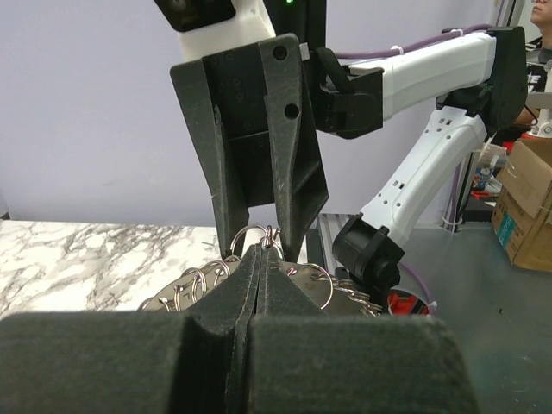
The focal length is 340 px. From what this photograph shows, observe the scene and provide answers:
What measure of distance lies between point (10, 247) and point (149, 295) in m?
0.34

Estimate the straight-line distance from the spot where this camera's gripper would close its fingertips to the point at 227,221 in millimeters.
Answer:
33

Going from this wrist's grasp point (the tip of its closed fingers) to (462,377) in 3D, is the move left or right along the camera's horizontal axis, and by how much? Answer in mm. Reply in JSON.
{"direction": "right", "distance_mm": 23}

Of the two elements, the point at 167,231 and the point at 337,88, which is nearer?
the point at 337,88

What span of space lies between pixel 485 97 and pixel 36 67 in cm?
78.2

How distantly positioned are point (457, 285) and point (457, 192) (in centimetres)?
23.1

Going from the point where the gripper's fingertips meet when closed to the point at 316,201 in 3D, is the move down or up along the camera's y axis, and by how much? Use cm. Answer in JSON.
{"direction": "up", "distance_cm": 2.5}

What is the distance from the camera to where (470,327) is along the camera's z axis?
19.64 inches

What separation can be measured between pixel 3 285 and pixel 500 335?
0.79 meters

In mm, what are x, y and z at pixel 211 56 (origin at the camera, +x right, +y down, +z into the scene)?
(-38, -89, 193)

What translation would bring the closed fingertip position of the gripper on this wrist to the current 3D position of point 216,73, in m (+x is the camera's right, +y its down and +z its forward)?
(-0.029, -0.099, 0.047)

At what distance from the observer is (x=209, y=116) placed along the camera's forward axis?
191 millimetres

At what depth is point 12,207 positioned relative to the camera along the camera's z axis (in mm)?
803

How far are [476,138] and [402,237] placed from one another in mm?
158

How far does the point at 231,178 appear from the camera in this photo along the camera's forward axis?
0.20m

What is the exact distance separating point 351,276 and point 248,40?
0.38 meters

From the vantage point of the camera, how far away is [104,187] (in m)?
0.77

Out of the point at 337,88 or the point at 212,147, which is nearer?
the point at 212,147

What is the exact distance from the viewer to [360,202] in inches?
30.97

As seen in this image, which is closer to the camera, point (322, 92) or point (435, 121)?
point (322, 92)

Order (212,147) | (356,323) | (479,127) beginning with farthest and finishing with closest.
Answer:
(479,127), (212,147), (356,323)

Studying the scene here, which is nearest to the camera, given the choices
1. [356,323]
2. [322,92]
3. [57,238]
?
[356,323]

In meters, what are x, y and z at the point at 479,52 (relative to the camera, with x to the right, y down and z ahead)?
(0.226, -0.179, 0.376)

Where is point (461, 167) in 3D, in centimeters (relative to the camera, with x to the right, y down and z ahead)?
(38.4, -9.1, 70.2)

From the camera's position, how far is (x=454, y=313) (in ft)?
1.72

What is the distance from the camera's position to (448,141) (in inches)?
16.89

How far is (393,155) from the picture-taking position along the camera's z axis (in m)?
0.73
